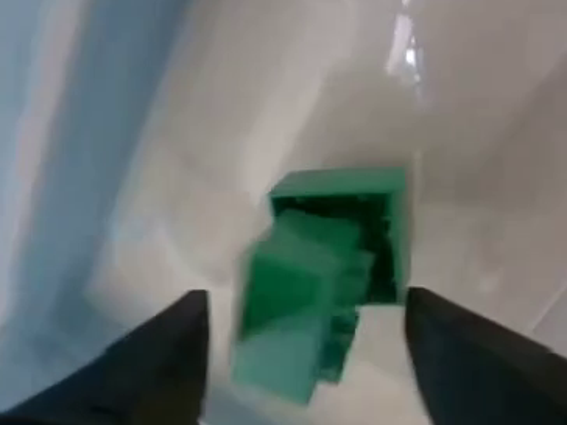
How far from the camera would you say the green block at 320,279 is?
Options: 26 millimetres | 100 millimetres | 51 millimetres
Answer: 100 millimetres
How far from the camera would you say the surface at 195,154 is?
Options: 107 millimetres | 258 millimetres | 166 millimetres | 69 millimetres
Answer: 166 millimetres
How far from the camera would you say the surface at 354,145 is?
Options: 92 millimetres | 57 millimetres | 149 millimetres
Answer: 149 millimetres
